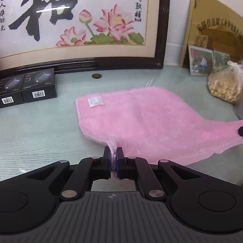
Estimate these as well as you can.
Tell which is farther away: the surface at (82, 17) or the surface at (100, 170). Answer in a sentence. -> When the surface at (82, 17) and the surface at (100, 170) are compared by camera distance, the farther is the surface at (82, 17).
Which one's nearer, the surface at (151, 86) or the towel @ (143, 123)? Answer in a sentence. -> Between the surface at (151, 86) and the towel @ (143, 123), the one that comes first in depth is the towel @ (143, 123).
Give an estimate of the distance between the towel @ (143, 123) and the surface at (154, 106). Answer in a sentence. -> The towel @ (143, 123) and the surface at (154, 106) sit about 3.1 in from each other.
